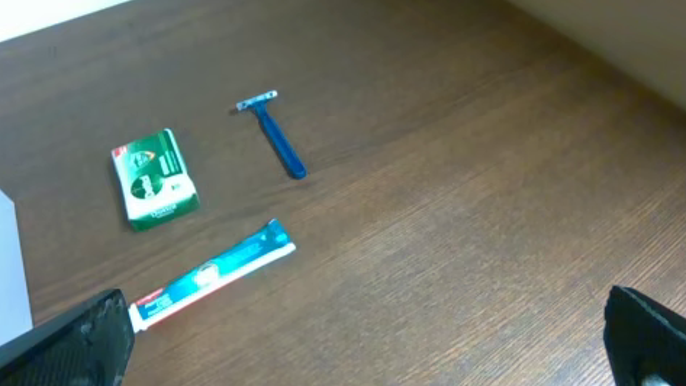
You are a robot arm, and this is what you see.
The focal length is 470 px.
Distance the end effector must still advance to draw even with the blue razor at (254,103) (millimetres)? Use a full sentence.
Along where the gripper points, the separation between its tips and the blue razor at (254,103) is 400 mm.
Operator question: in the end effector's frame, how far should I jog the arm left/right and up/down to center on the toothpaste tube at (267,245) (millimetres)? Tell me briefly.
You'd move 73 mm to the left and 164 mm down.
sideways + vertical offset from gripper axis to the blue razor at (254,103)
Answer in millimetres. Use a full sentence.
It's 110 mm to the left and 98 mm down in the gripper's frame.
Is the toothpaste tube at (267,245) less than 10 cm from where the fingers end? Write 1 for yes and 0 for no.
0
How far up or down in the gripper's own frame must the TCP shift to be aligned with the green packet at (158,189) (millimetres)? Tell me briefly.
The gripper should go 131 mm down.
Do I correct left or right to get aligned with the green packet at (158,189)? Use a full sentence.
The green packet at (158,189) is positioned to the gripper's left.
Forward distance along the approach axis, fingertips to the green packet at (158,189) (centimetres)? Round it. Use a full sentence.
Along the tool axis, the green packet at (158,189) sits beyond the tool tip by 28 cm.
